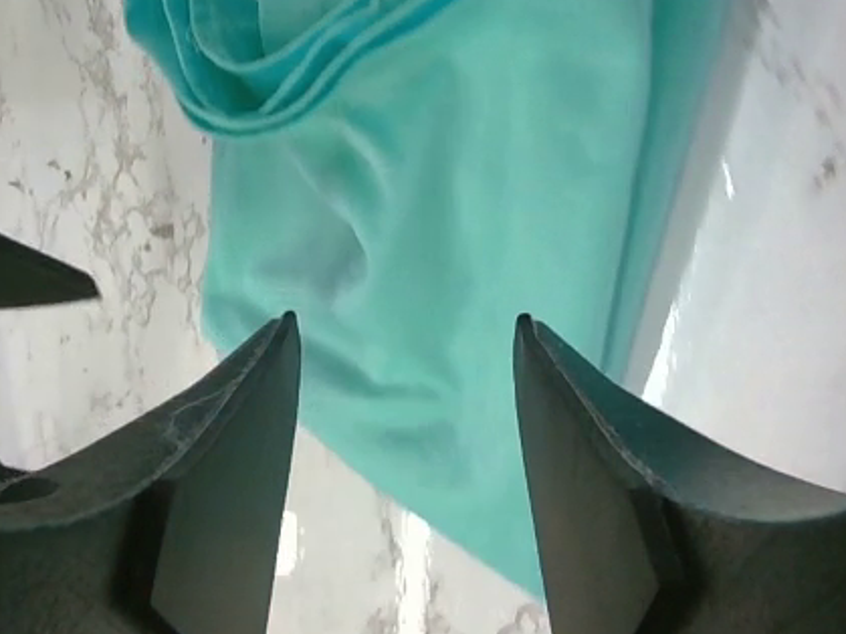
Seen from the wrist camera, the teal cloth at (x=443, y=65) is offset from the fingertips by 1 centimeter right.
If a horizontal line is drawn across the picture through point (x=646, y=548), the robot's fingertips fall above it.
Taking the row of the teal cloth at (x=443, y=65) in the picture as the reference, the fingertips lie below it.
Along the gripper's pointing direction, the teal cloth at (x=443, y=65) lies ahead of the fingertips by 10 centimeters.
